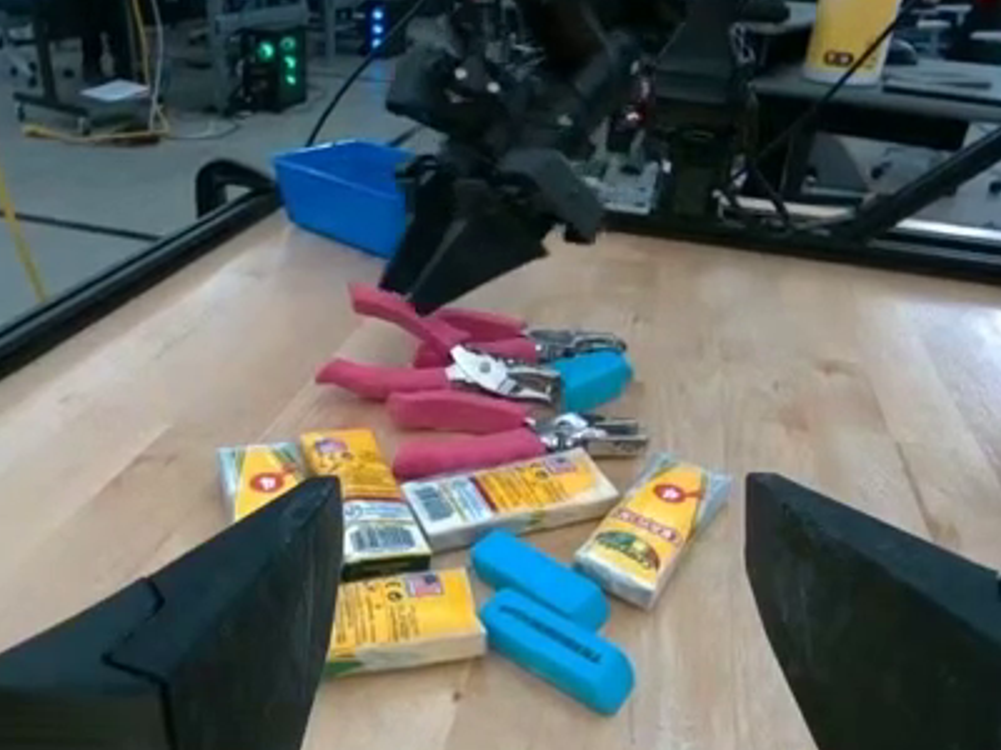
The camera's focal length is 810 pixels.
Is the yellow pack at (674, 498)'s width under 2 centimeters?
No.
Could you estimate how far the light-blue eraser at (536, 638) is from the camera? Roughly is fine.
29 centimeters.
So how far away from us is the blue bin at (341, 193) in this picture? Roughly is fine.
63 centimeters.
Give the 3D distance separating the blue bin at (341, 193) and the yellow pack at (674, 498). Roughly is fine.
38 centimeters.
